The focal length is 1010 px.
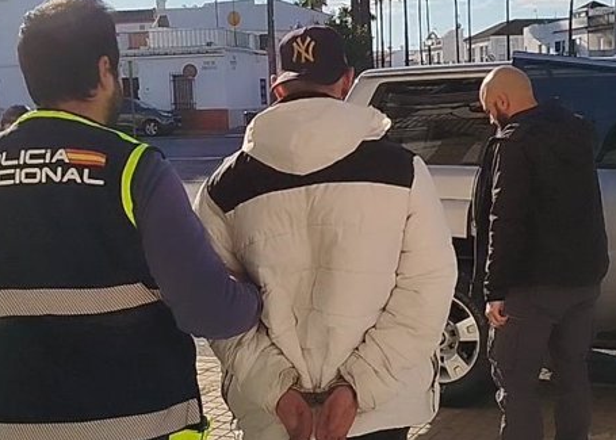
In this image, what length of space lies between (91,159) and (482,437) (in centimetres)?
356

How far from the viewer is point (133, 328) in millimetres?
2237

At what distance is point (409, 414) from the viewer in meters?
2.61

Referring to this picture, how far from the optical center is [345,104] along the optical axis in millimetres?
2577

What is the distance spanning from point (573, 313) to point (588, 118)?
1.65 m

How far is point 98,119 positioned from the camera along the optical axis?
91.3 inches

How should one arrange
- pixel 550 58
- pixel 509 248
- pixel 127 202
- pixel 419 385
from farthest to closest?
pixel 550 58
pixel 509 248
pixel 419 385
pixel 127 202

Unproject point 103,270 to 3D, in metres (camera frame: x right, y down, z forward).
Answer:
(-0.44, 0.11, 2.20)

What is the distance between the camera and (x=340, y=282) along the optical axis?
249cm

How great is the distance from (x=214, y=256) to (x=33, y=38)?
63 cm

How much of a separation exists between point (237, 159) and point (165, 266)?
0.58 meters

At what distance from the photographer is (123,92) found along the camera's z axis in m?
2.47

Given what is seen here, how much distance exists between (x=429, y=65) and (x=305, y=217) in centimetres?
373

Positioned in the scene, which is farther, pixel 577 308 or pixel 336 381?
pixel 577 308

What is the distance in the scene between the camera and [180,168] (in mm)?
22976

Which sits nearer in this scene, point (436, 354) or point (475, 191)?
point (436, 354)

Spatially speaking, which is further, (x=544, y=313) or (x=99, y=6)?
(x=544, y=313)

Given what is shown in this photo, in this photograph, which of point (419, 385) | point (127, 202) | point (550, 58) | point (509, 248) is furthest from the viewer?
point (550, 58)

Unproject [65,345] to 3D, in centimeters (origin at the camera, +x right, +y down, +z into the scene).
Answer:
(-52, 27, 222)

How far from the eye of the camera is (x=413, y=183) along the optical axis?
2.53 meters

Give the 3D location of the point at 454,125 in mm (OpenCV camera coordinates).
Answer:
(849, -550, 5857)

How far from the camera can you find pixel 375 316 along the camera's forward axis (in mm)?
2532

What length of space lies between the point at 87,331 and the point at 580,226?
2.49 meters
